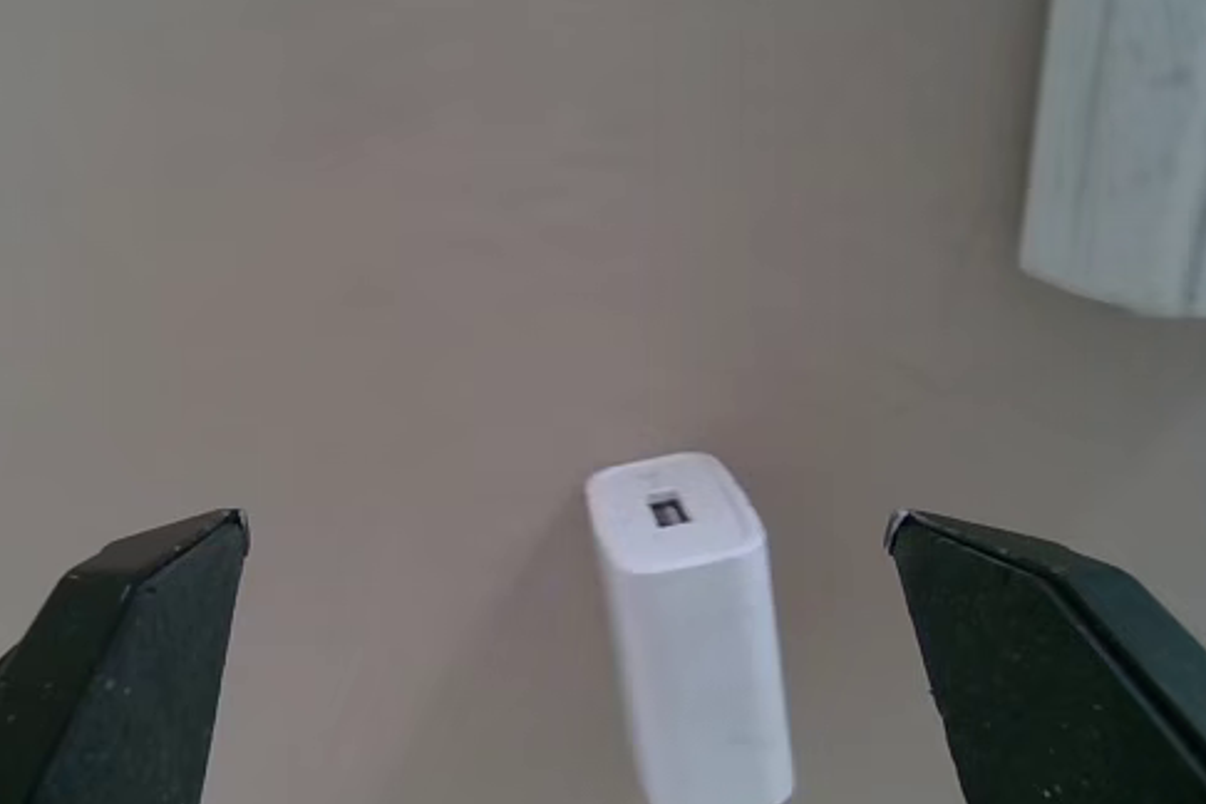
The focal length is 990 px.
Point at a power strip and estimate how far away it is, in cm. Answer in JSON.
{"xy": [1157, 95], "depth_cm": 11.9}
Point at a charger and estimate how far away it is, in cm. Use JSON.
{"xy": [691, 638], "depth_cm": 14.1}
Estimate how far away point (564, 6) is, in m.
0.148
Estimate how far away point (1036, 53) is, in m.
0.148
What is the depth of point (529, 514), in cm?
17.9
